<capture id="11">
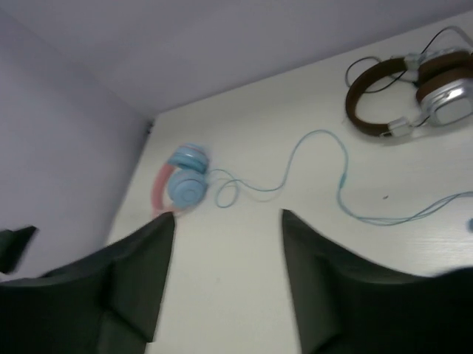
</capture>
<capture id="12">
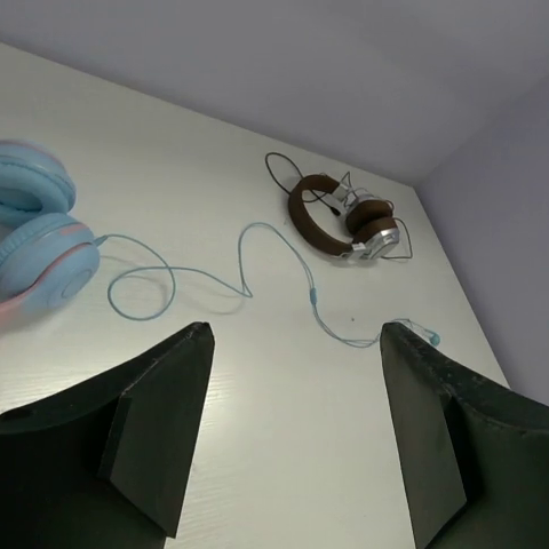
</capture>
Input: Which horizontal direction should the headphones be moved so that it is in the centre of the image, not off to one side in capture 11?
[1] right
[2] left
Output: [2]
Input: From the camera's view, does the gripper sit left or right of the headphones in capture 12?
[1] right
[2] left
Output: [1]
